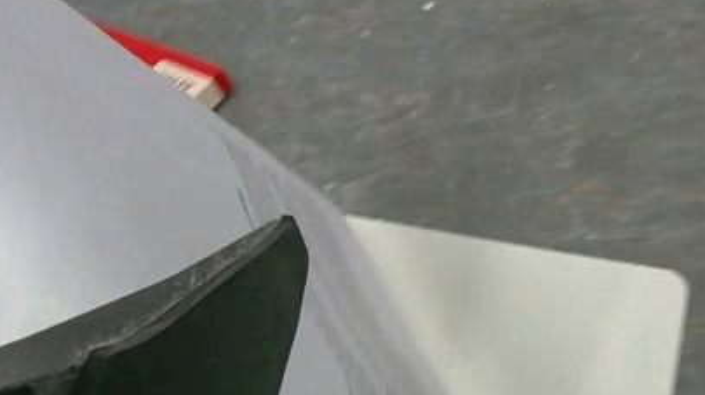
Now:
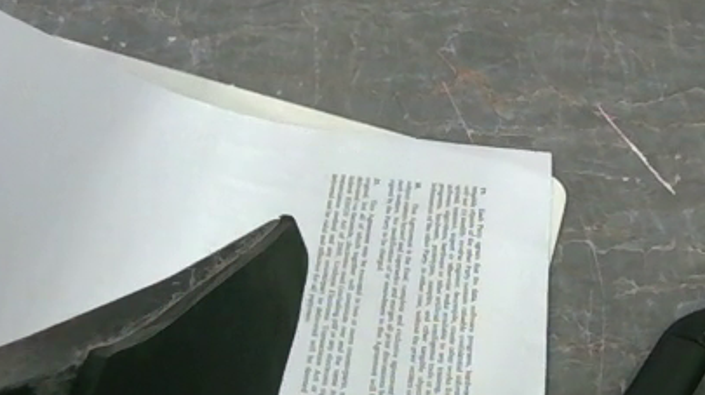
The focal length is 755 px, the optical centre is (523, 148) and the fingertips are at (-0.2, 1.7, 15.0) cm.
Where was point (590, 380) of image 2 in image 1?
out of view
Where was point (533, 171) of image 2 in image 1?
[651, 267]
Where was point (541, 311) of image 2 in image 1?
out of view
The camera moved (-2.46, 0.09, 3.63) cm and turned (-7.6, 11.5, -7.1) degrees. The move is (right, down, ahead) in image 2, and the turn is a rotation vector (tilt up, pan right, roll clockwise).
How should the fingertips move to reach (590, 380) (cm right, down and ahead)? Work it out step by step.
Match in image 1: out of view, so can't triangulate
Depth by eye ≈ 35.5 cm
Right of the camera = (x − centre x) × depth ÷ focal length = (590 − 523) × 35.5 ÷ 755 = 3.2 cm
Down from the camera = (y − centre y) × depth ÷ focal length = (380 − 148) × 35.5 ÷ 755 = 10.9 cm
Offset = (right, down, depth) − fingertips = (3.2, 10.9, 35.5) − (-0.2, 1.7, 15.0) = (3.4, 9.2, 20.5) cm
Between the fingers? no
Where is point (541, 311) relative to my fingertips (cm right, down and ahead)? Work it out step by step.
Match in image 1: out of view, so can't triangulate
Depth by eye ≈ 36.8 cm
Right of the camera = (x − centre x) × depth ÷ focal length = (541 − 523) × 36.8 ÷ 755 = 0.9 cm
Down from the camera = (y − centre y) × depth ÷ focal length = (311 − 148) × 36.8 ÷ 755 = 7.9 cm
Offset = (right, down, depth) − fingertips = (0.9, 7.9, 36.8) − (-0.2, 1.7, 15.0) = (1.1, 6.2, 21.8) cm
Between the fingers? no
